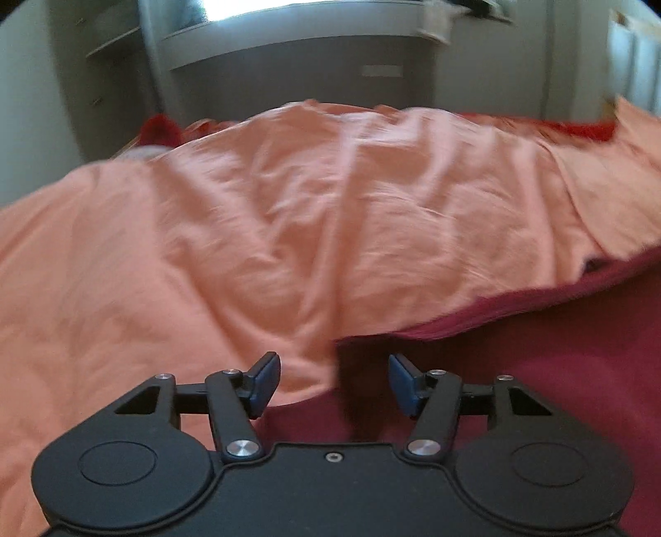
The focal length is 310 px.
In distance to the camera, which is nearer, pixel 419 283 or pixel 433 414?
pixel 433 414

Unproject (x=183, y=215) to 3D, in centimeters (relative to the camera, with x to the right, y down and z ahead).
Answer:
(-18.9, -8.9, 34.4)

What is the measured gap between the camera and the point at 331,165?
366 mm

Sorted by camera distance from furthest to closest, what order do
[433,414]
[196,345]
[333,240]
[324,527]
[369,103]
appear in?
[369,103], [333,240], [196,345], [433,414], [324,527]

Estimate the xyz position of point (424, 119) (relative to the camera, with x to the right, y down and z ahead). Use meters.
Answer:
(0.150, -0.279, 0.450)

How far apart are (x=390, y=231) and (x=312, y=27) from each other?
1352 mm

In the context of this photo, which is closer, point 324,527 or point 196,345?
point 324,527

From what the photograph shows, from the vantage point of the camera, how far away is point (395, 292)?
23.6cm

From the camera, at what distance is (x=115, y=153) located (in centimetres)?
135.0

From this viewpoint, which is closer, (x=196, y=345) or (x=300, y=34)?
(x=196, y=345)

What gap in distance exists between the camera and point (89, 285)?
23.5cm

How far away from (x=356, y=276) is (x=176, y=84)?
61.72 inches

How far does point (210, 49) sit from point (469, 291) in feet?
5.02

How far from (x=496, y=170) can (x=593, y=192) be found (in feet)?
0.55

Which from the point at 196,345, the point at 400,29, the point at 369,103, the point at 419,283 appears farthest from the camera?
the point at 369,103

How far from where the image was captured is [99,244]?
0.29 m

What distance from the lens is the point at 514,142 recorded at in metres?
0.42

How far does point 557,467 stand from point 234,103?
82.59 inches

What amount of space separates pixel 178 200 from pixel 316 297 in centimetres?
25.8

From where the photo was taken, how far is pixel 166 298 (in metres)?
0.23

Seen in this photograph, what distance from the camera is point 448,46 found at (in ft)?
3.53

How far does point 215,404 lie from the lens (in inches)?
3.15

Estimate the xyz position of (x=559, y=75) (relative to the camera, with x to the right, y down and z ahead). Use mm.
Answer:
(1289, -1212, 1095)
